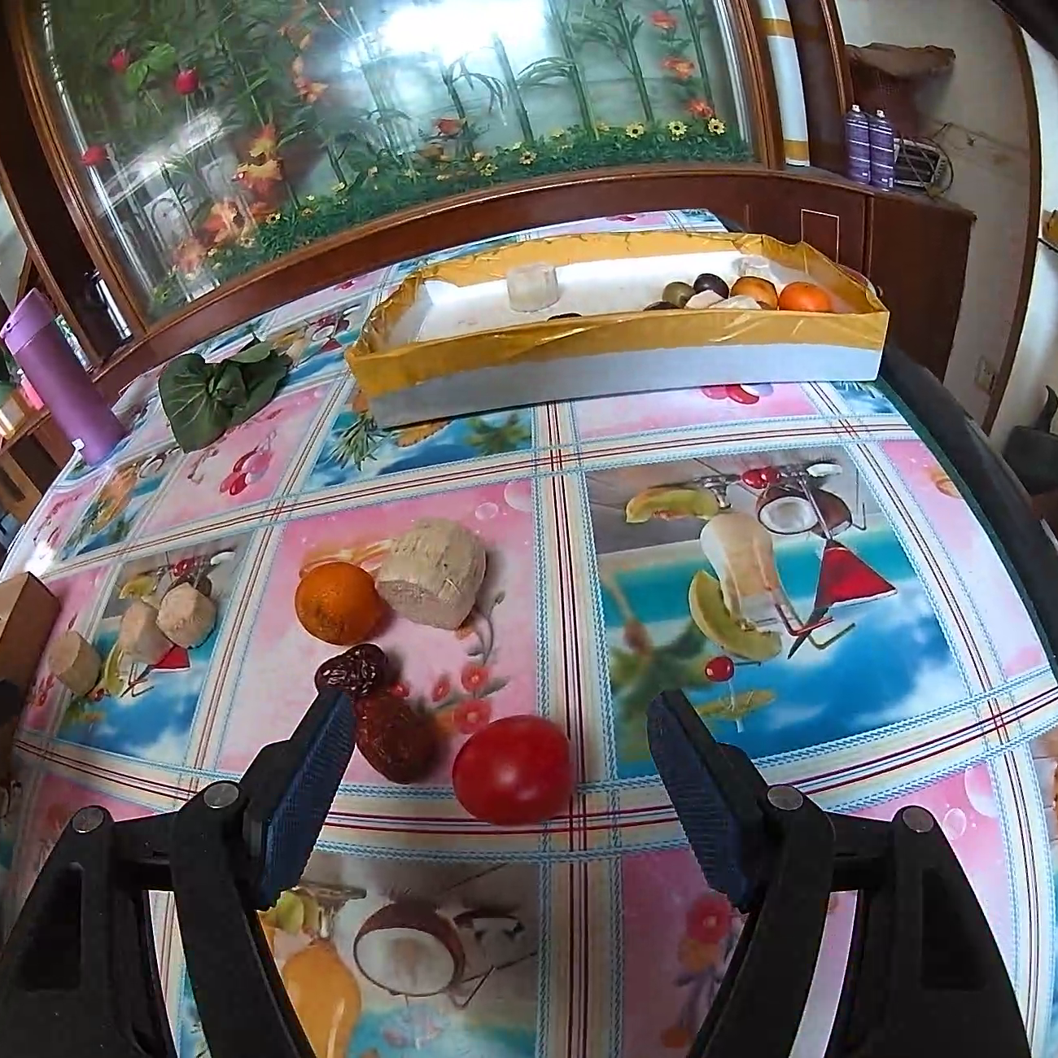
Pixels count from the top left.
(1) If you slide a sheet of paper up over the printed photo from its bottom edge, which of the red tomato located at 513,770 or the beige chunk gets hidden first?
Solution: The red tomato.
(2) Measuring distance in pixels from the image's bottom edge, which of the red tomato located at 513,770 or the beige chunk is closer?
Solution: The red tomato.
